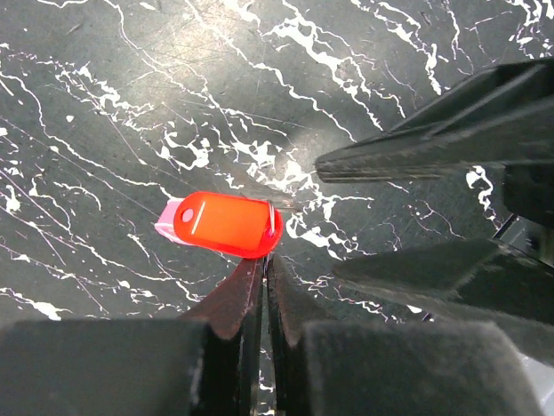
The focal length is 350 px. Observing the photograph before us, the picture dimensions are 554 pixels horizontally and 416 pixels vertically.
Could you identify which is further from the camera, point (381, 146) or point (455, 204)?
point (455, 204)

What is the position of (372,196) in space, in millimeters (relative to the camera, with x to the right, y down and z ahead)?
(94, -12, 346)

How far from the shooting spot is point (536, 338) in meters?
0.105

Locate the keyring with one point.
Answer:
(224, 224)

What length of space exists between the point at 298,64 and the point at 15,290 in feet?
1.005

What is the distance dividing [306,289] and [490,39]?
29.7 cm

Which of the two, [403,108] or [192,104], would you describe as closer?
[192,104]

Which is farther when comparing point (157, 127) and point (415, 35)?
point (415, 35)

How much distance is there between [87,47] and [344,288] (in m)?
0.316

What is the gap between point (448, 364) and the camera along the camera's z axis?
0.031m

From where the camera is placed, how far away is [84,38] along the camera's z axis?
0.249 m

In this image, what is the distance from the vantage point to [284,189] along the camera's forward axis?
321 millimetres

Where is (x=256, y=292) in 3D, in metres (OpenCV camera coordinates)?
(-0.006, 0.023, 0.096)

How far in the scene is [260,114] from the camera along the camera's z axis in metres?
0.296

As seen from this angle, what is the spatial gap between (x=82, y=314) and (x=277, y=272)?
27.5 centimetres

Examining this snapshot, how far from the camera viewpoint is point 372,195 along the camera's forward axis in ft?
1.133

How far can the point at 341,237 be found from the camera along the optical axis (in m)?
0.351

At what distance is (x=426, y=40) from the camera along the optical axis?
1.028ft
